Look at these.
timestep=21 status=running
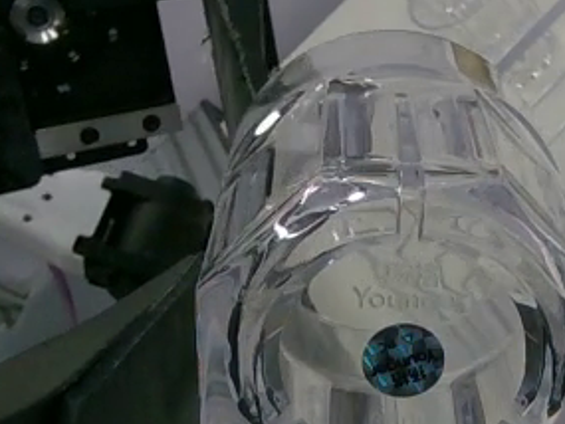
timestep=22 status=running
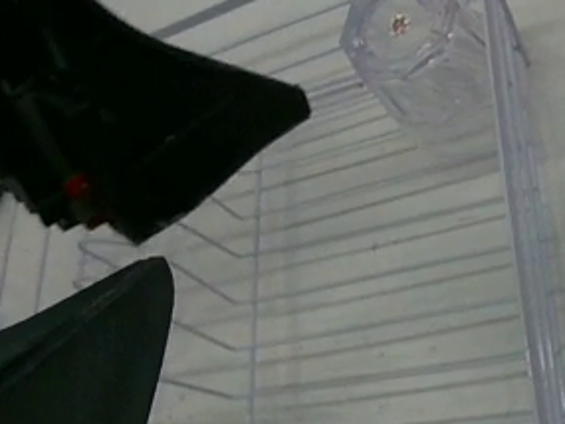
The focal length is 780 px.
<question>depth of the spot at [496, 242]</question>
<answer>43.6 centimeters</answer>
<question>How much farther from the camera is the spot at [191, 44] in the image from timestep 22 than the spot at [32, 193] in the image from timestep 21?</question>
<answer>13.2 centimeters</answer>
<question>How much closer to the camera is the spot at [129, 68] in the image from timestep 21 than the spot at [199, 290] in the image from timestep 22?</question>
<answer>31.0 centimeters</answer>
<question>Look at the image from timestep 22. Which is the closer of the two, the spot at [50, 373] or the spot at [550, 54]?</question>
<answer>the spot at [50, 373]</answer>
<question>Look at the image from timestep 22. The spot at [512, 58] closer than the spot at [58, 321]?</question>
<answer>nope</answer>
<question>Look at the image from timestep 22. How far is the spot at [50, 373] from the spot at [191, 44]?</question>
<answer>58.2 centimeters</answer>
